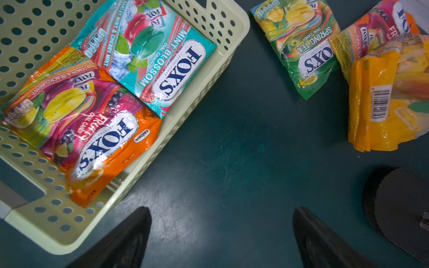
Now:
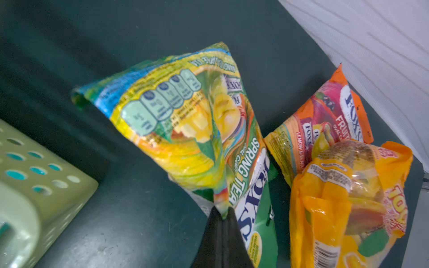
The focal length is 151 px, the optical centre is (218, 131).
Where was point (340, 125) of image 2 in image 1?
[393, 34]
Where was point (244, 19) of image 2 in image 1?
out of view
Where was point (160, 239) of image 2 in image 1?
[258, 100]
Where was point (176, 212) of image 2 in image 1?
[267, 86]
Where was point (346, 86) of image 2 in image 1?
[398, 2]
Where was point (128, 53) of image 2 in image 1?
out of view
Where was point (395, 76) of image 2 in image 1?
out of view
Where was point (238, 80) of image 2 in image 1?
out of view
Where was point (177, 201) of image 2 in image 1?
[268, 80]
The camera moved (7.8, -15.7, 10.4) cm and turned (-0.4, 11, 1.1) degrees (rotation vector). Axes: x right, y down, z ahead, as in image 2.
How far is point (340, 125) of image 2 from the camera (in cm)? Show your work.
Match in image 1: (393, 34)
Lens distortion: small, but non-square pixels can throw off triangulation
Depth ≈ 20.4 cm
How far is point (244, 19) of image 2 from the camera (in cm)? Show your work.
Match in image 1: out of view, so can't triangulate
Depth ≈ 20.3 cm
